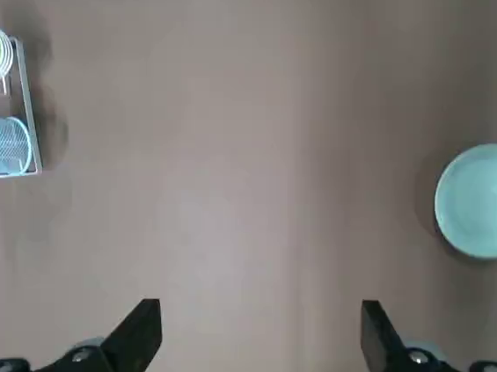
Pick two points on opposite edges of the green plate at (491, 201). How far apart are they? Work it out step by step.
True size ≈ 19.5 cm
Opposite edges: (490, 143), (490, 258)
Apparent size = 258 - 143 = 115 px
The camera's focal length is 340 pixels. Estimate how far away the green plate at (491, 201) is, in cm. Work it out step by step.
Depth = focal length · true size / apparent size = 340 · 19.5 / 115 = 57.7 cm
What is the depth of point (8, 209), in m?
0.616
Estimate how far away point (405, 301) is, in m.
0.631
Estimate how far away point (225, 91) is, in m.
0.593
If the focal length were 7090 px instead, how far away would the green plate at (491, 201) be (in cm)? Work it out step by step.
Depth = focal length · true size / apparent size = 7090 · 19.5 / 115 = 1202.2 cm
